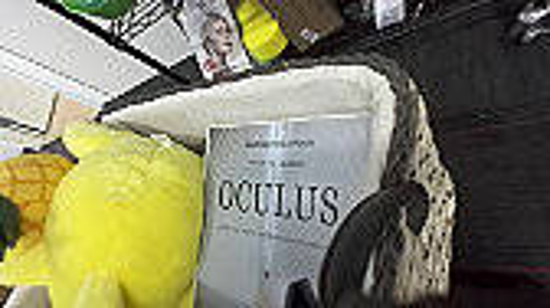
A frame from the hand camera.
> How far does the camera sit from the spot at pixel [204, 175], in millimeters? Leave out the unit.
302
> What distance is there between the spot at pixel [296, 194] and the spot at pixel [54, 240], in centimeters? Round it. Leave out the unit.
21
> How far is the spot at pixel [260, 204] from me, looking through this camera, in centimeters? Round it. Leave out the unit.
25
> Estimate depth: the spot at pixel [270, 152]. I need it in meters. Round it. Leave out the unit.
0.26
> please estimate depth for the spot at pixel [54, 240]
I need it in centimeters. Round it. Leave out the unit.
24
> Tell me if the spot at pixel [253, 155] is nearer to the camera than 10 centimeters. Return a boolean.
false
